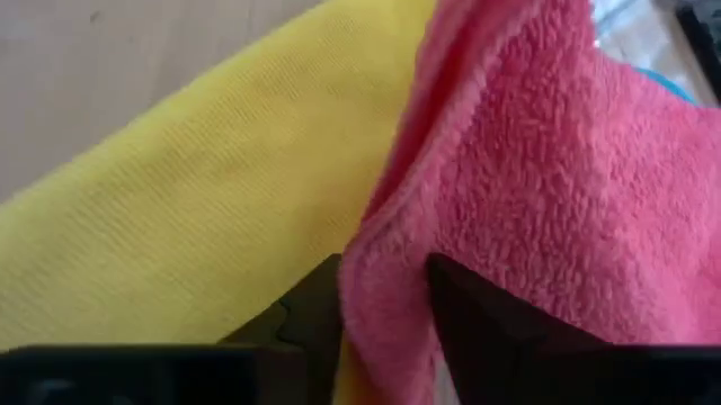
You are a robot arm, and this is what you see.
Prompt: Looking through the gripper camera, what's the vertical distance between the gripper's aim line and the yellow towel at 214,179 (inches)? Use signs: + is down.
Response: -1.0

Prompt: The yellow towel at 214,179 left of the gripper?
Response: Yes.

